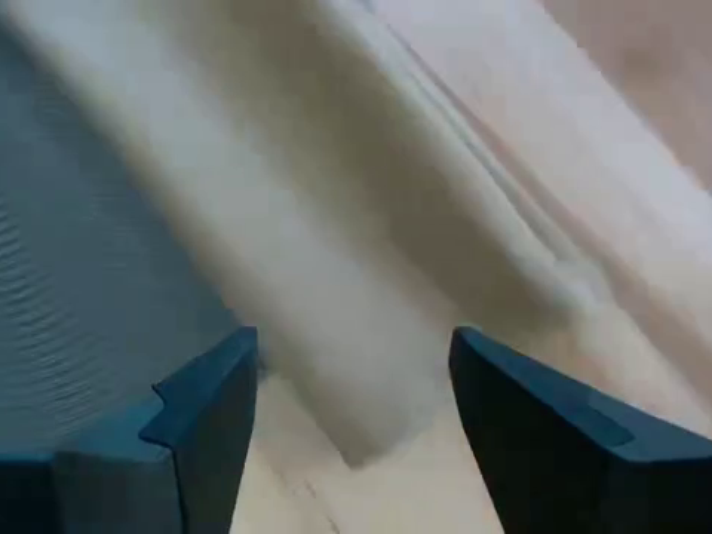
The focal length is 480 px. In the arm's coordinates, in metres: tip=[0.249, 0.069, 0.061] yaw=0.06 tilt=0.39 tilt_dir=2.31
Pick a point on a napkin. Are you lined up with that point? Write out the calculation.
Napkin: pixel (361, 298)
Spot straight below the gripper: (395, 304)
Gap right in the image ~ -0.014 m
Gap up in the image ~ 0.002 m
Image right, in the arm's axes = (cos(yaw), sin(yaw)) = (cos(0.06), sin(0.06)) = (0.998, 0.060)
Image up, in the arm's axes = (-sin(yaw), cos(yaw)) = (-0.060, 0.998)
Move = gap right * image right + gap up * image up = -0.014 * (0.998, 0.060) + 0.002 * (-0.060, 0.998) = (-0.014, 0.001) m
New position = tip + move = (0.249, 0.069) + (-0.014, 0.001) = (0.235, 0.070) m
Distance to move = sqrt((-0.014)**2 + 0.001**2) = 0.014 m
Lined up (within 0.02 m)? 0.014 < 0.02, so yes
